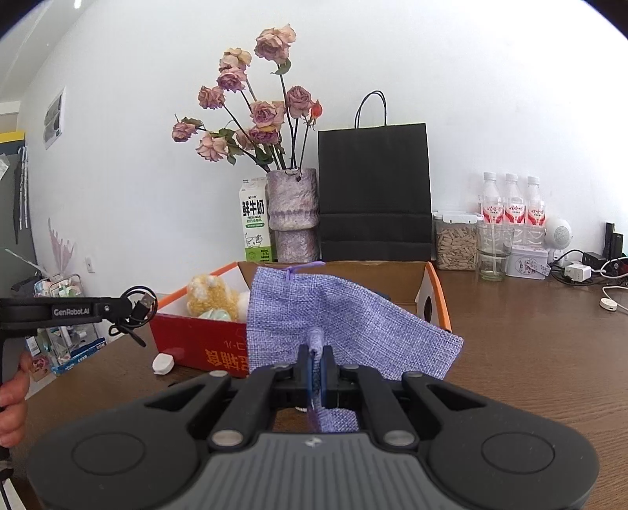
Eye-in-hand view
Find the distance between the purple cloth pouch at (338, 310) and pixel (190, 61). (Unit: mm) 1084 millimeters
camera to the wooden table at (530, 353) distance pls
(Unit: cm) 27.7 centimeters
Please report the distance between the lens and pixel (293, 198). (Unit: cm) 67.1 centimeters
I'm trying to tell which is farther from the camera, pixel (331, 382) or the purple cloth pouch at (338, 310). the purple cloth pouch at (338, 310)
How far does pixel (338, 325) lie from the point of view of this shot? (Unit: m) 0.168 meters
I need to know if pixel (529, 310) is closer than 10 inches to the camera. nope
